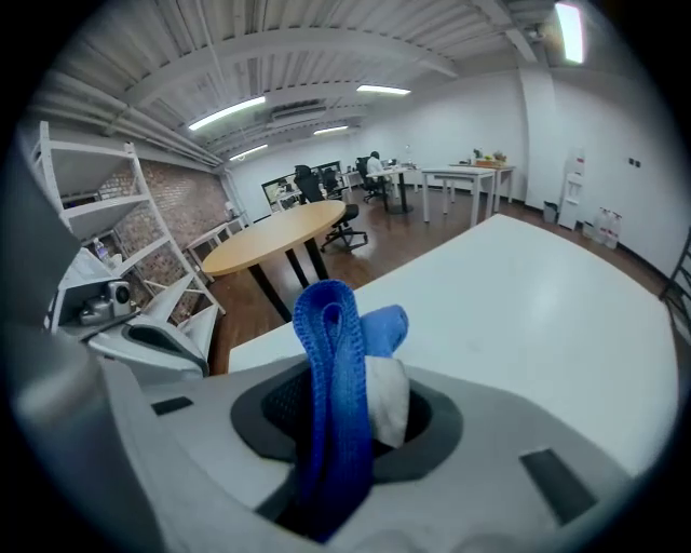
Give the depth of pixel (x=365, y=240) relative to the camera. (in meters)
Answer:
Maybe 2.224 m.
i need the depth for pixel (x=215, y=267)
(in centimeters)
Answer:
65.4 cm from the camera.
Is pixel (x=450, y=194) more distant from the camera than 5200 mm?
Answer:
nope
